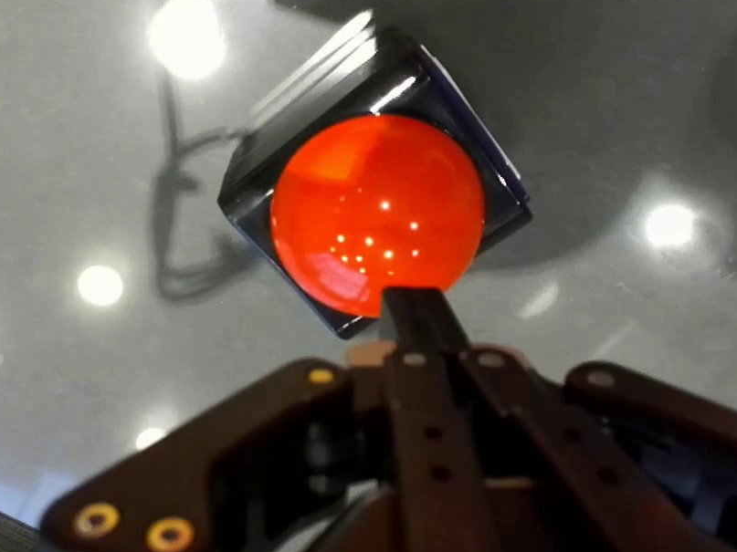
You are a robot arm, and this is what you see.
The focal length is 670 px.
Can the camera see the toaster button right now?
no
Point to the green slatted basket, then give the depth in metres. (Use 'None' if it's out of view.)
None
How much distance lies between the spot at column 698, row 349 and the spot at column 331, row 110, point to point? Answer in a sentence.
The distance of the spot at column 698, row 349 from the spot at column 331, row 110 is about 0.290 m.
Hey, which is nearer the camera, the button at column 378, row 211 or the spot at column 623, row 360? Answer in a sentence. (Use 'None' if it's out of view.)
Comparing how far the button at column 378, row 211 and the spot at column 623, row 360 are from the camera, the nearer is the button at column 378, row 211.
